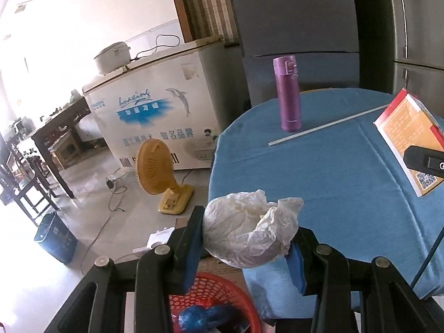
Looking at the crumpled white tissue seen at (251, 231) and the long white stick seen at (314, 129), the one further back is the long white stick.
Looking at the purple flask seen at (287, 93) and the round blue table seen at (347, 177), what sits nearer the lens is the round blue table.
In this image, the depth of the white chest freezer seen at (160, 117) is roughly 1242 mm.
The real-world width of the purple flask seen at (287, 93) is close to 63 mm.
